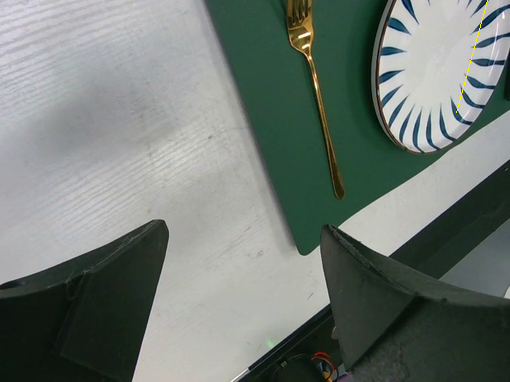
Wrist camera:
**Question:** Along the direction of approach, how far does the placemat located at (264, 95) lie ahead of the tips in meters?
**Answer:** roughly 0.14 m

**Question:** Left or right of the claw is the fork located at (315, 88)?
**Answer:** right

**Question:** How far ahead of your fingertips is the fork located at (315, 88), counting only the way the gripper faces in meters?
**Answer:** roughly 0.16 m

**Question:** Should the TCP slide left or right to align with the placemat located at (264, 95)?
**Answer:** right

